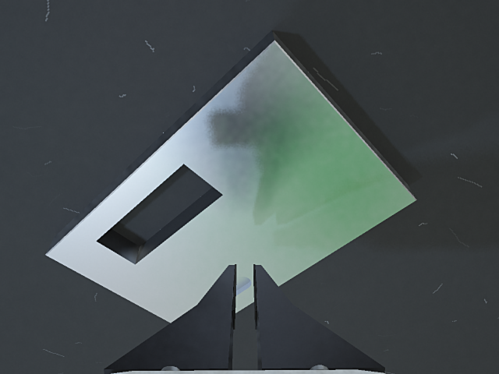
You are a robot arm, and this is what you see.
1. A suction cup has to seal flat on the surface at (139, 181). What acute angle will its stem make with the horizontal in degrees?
90 degrees
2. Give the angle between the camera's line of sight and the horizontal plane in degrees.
54 degrees
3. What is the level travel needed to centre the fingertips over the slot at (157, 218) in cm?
3.9 centimeters
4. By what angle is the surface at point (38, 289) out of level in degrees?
0 degrees
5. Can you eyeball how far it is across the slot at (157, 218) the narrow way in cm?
2.2 centimeters
